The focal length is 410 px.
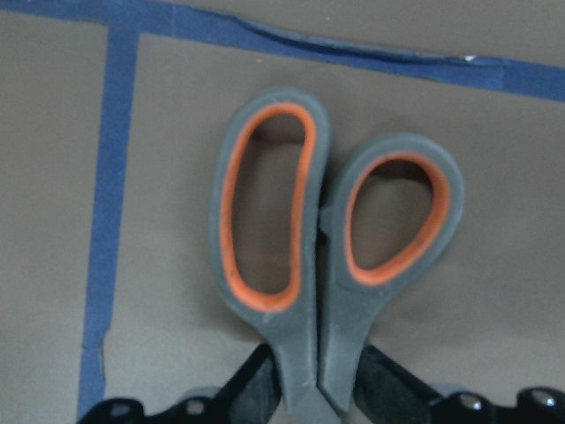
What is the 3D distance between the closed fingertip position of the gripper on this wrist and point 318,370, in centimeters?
3.0

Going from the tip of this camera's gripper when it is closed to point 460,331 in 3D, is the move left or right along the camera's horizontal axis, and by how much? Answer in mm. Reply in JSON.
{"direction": "right", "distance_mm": 49}

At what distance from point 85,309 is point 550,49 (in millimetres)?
176

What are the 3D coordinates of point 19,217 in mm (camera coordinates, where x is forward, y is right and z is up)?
(141, -91, -1)

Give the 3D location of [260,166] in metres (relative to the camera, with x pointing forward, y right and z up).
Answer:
(0.135, -0.008, 0.016)

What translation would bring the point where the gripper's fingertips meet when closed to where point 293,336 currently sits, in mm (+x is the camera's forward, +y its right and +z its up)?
(-33, -9, 19)

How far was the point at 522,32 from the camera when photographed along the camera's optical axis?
125mm

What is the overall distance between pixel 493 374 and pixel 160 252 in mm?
124

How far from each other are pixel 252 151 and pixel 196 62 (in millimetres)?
33

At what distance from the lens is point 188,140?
0.441 ft

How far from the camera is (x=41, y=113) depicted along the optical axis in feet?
0.441

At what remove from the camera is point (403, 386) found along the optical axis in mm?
114

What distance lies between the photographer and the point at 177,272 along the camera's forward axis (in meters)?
0.143

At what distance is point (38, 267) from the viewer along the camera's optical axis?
14.4 centimetres

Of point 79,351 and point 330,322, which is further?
point 79,351

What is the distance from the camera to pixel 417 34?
126 mm

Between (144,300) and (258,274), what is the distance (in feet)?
0.137

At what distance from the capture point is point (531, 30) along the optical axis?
125 mm

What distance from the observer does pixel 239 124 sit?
129 mm

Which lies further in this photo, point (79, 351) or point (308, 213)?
point (79, 351)

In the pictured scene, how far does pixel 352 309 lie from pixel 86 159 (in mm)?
100

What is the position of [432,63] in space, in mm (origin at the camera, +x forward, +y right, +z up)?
(127, 46, 47)
